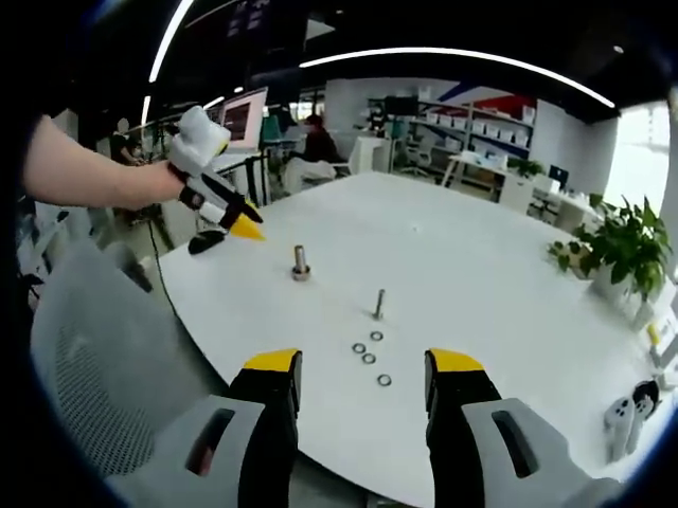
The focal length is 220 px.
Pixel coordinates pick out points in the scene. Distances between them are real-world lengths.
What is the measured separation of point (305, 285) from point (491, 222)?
708 mm

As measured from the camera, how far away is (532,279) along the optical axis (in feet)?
1.453

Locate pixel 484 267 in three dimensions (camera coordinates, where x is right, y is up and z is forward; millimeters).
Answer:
(323, -33, 484)

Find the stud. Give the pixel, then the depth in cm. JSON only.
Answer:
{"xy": [301, 261], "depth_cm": 40.8}

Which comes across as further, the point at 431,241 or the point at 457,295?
the point at 431,241

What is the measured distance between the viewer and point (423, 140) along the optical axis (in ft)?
16.330

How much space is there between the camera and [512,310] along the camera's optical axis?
360 millimetres

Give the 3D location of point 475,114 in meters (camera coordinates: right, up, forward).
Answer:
(2.875, 3.279, 3.963)

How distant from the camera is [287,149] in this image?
2.771 metres

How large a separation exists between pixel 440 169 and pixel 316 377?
543.2cm

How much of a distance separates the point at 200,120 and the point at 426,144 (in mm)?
5815

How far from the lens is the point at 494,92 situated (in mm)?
3450

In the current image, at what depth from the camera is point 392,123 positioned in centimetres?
393.3

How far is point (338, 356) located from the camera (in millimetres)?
290

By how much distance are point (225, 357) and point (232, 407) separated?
273 mm

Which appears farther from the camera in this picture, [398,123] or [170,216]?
[398,123]

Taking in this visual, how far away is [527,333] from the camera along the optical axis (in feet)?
1.007

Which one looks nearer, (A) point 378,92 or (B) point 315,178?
(B) point 315,178

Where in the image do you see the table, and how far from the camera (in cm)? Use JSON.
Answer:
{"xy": [369, 357], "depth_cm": 29.0}

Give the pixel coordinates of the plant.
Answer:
(620, 249)
